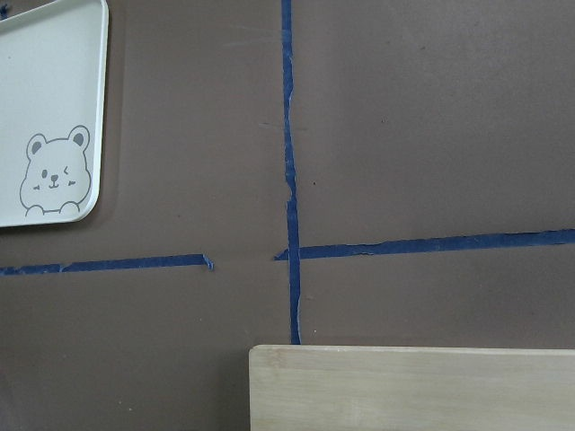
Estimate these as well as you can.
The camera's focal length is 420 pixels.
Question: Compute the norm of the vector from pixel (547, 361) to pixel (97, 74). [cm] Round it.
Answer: 50 centimetres.

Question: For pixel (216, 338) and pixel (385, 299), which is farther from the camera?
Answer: Pixel (216, 338).

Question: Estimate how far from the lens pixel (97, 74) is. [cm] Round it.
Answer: 47 centimetres.

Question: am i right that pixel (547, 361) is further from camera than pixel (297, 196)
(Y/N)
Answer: N.

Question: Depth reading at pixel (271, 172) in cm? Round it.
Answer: 37 centimetres.

